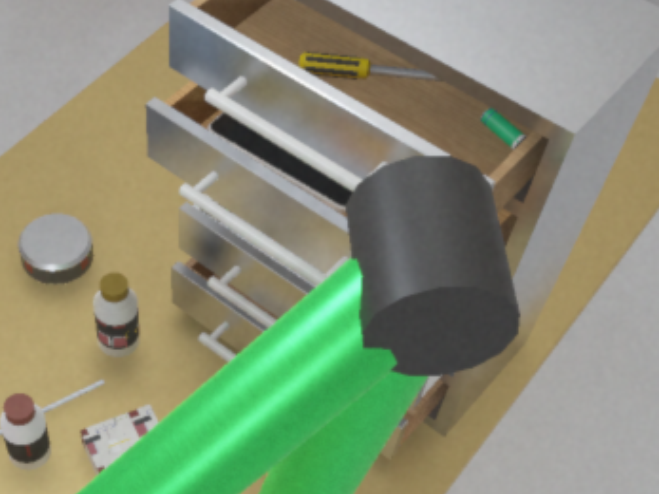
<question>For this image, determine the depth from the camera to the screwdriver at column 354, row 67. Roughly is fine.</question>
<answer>914 mm</answer>
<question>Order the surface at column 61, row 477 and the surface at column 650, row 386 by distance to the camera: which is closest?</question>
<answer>the surface at column 61, row 477</answer>
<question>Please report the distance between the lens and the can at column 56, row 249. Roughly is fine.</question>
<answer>1179 mm</answer>
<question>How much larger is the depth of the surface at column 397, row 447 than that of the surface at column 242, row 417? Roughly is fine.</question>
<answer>532 mm</answer>
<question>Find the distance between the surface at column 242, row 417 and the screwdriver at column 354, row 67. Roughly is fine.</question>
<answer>447 mm</answer>
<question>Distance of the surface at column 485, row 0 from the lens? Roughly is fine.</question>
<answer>876 mm</answer>
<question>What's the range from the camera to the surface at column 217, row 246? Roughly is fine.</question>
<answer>1063 mm</answer>
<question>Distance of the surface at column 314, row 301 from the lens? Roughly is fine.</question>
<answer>546 mm</answer>
